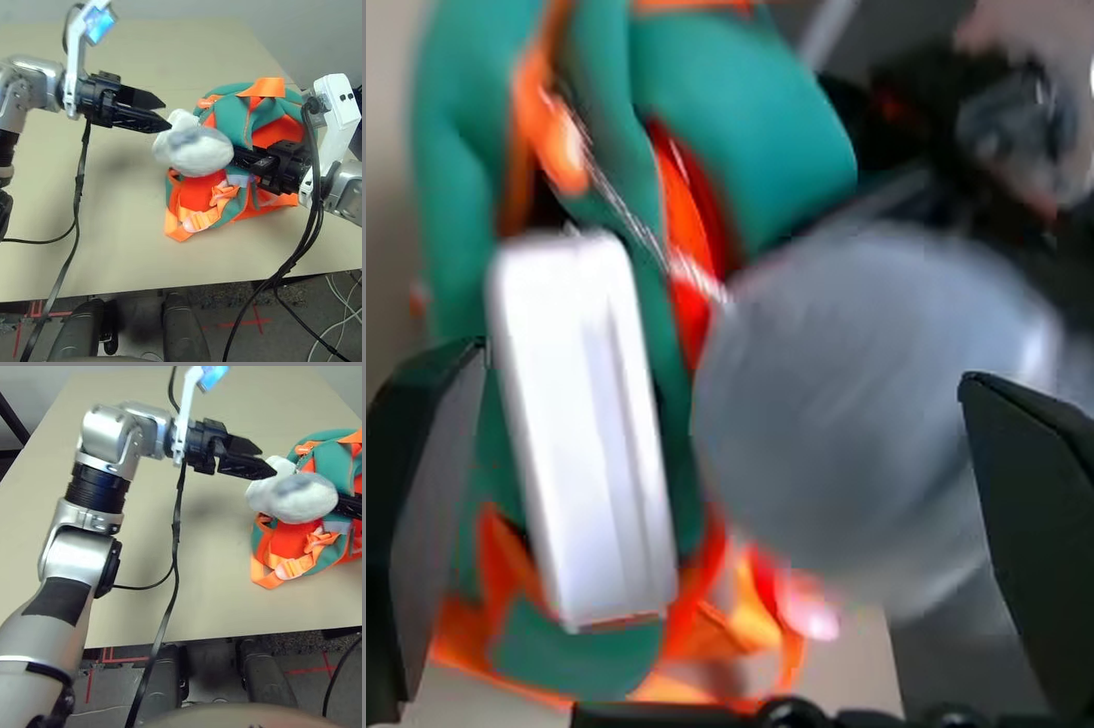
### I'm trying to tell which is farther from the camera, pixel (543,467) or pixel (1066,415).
pixel (543,467)

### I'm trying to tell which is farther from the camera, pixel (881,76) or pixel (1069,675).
pixel (881,76)

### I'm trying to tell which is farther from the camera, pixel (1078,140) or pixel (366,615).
pixel (1078,140)

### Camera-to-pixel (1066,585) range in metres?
0.100 m

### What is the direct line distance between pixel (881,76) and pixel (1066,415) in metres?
0.188 m

